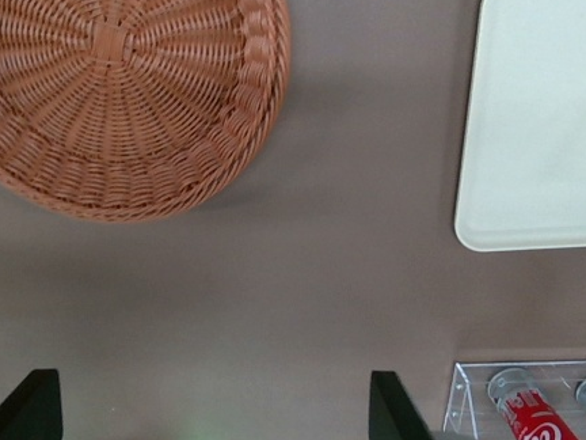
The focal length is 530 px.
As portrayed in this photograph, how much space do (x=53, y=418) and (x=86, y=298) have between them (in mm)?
434

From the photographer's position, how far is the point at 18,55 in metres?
0.427

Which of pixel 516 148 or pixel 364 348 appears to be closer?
pixel 516 148

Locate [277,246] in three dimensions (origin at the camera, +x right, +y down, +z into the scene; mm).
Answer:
(-17, 27, 538)

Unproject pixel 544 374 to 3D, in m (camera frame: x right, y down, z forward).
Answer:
(0.288, 0.176, 0.624)

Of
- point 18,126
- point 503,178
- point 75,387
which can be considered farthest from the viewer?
point 75,387

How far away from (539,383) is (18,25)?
0.644 meters

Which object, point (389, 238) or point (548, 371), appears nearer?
point (389, 238)

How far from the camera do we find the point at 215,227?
52.3 centimetres

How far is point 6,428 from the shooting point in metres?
0.113

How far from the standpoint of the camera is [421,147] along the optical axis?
50.4 cm

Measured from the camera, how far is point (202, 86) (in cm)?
45.0

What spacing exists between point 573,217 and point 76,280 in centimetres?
51.3

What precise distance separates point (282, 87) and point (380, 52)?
107 mm

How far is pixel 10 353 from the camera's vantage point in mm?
571

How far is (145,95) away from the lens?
17.74 inches

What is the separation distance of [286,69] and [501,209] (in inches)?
10.67

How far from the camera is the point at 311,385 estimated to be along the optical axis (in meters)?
0.619

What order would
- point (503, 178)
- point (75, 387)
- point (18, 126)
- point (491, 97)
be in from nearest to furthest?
point (18, 126), point (491, 97), point (503, 178), point (75, 387)

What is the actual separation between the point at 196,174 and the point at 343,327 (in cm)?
25.0

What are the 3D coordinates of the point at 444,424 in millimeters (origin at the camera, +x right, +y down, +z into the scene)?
(184, 250, 660)

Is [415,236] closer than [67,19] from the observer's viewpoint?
No

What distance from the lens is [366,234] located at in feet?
1.769
